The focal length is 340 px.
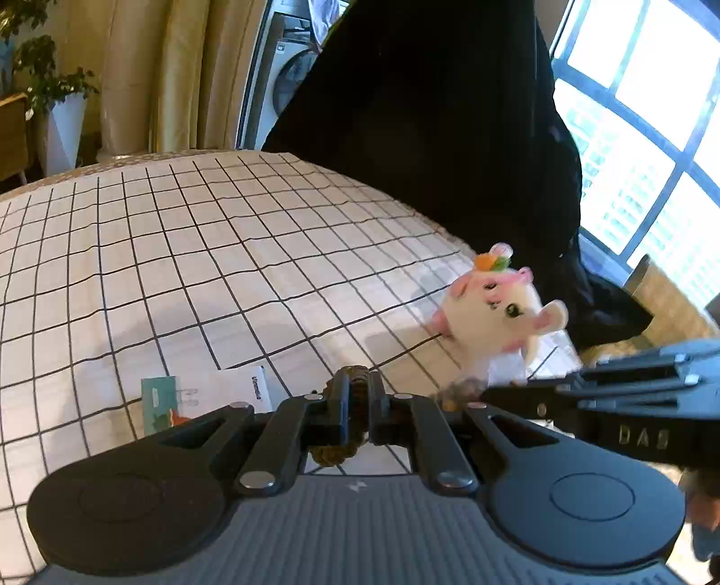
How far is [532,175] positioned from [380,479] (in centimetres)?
66.4

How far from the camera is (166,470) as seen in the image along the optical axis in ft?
0.18

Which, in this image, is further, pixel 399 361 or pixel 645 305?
pixel 645 305

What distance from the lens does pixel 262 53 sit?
121.8 cm

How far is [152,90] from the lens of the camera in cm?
111.0

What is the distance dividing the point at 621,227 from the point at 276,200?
8.771ft

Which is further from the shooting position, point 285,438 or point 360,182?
point 360,182

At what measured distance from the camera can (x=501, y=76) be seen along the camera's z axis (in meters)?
0.48

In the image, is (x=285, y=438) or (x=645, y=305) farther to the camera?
(x=645, y=305)

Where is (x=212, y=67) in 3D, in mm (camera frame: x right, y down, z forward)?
(-639, -1027, 1121)

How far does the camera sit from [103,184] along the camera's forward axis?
353mm

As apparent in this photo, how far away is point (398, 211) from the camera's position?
507 millimetres

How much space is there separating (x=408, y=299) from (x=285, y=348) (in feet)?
0.49

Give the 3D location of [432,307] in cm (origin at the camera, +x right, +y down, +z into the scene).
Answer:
(8.1, 0.8, 35.8)

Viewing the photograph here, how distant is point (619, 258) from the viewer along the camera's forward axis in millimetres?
2049

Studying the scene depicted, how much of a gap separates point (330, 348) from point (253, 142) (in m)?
1.62

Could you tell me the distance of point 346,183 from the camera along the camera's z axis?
0.53m
